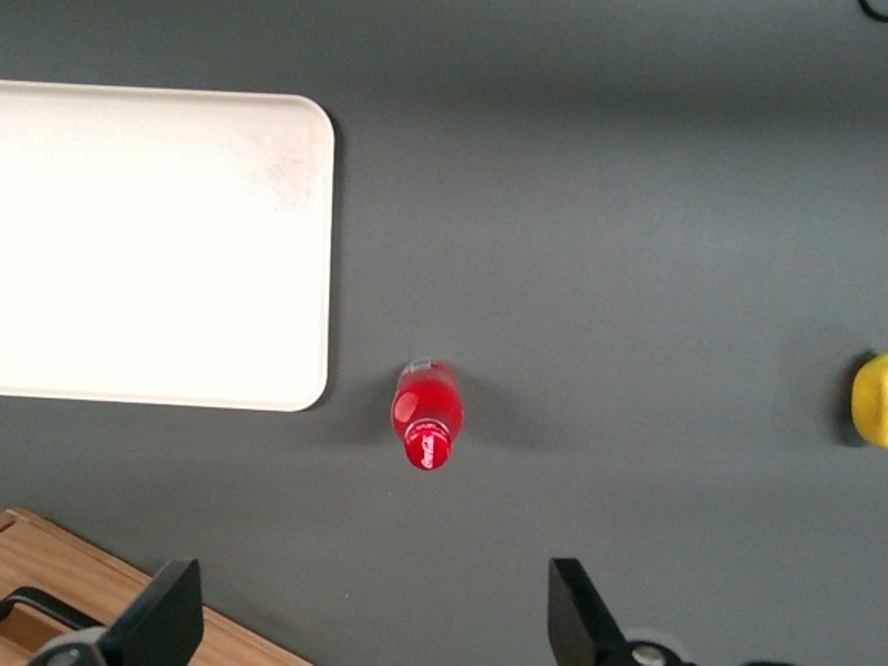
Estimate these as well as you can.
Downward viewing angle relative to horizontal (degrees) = 83
